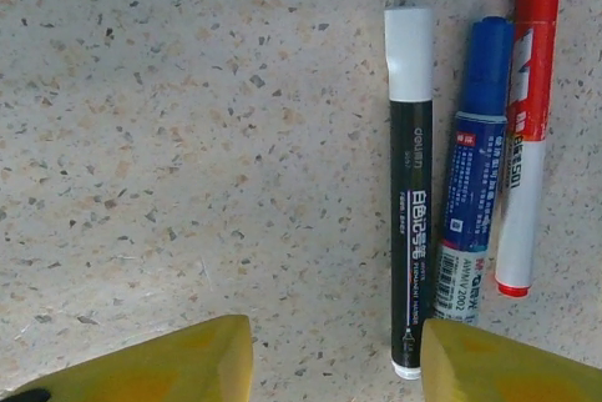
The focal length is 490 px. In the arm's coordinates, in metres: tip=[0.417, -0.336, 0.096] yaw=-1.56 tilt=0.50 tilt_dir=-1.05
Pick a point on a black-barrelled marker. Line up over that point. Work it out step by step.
Black-barrelled marker: at (410, 229)
Spot straight below the gripper: (235, 217)
Offset right in the image: about 0.060 m
Offset up in the image: about -0.009 m
Image right, in the arm's axes = (cos(yaw), sin(yaw)) = (cos(-1.56), sin(-1.56)) = (0.011, -1.000)
Image up, in the arm's axes = (-sin(yaw), cos(yaw)) = (1.000, 0.011)
Move = offset right * image right + offset up * image up = 0.060 * (0.011, -1.000) + (-0.009) * (1.000, 0.011) = (-0.008, -0.060) m
New position = tip + move = (0.417, -0.336) + (-0.008, -0.060) = (0.409, -0.396) m
Length of the move = sqrt((-0.008)^2 + (-0.060)^2) = 0.061 m
Lined up to begin with (within 0.02 m)? 0.061 >= 0.02, so no
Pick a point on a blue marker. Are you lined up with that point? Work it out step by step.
Blue marker: at (464, 229)
Spot straight below the gripper: (235, 217)
Offset right in the image: about 0.081 m
Offset up in the image: about -0.011 m
Image right, in the arm's axes = (cos(yaw), sin(yaw)) = (cos(-1.56), sin(-1.56)) = (0.011, -1.000)
Image up, in the arm's axes = (-sin(yaw), cos(yaw)) = (1.000, 0.011)
Move = offset right * image right + offset up * image up = 0.081 * (0.011, -1.000) + (-0.011) * (1.000, 0.011) = (-0.010, -0.081) m
New position = tip + move = (0.417, -0.336) + (-0.010, -0.081) = (0.407, -0.417) m
Length of the move = sqrt((-0.010)^2 + (-0.081)^2) = 0.082 m
Lined up (within 0.02 m)? 0.082 >= 0.02, so no
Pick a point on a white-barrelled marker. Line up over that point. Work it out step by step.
White-barrelled marker: at (519, 216)
Spot straight below the gripper: (235, 217)
Offset right in the image: about 0.112 m
Offset up in the image: about -0.011 m
Image right, in the arm's axes = (cos(yaw), sin(yaw)) = (cos(-1.56), sin(-1.56)) = (0.011, -1.000)
Image up, in the arm's axes = (-sin(yaw), cos(yaw)) = (1.000, 0.011)
Move = offset right * image right + offset up * image up = 0.112 * (0.011, -1.000) + (-0.011) * (1.000, 0.011) = (-0.010, -0.112) m
New position = tip + move = (0.417, -0.336) + (-0.010, -0.112) = (0.407, -0.448) m
Length of the move = sqrt((-0.010)^2 + (-0.112)^2) = 0.112 m
Lined up to begin with (within 0.02 m)? 0.112 >= 0.02, so no
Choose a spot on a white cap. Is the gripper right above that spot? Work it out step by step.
White cap: at (410, 54)
Spot straight below the gripper: (235, 217)
Offset right in the image: about 0.056 m
Offset up in the image: about 0.053 m
Image right, in the arm's axes = (cos(yaw), sin(yaw)) = (cos(-1.56), sin(-1.56)) = (0.011, -1.000)
Image up, in the arm's axes = (-sin(yaw), cos(yaw)) = (1.000, 0.011)
Move = offset right * image right + offset up * image up = 0.056 * (0.011, -1.000) + 0.053 * (1.000, 0.011) = (0.054, -0.055) m
New position = tip + move = (0.417, -0.336) + (0.054, -0.055) = (0.471, -0.391) m
Length of the move = sqrt(0.054^2 + (-0.055)^2) = 0.077 m
Lined up (within 0.02 m)? 0.077 >= 0.02, so no
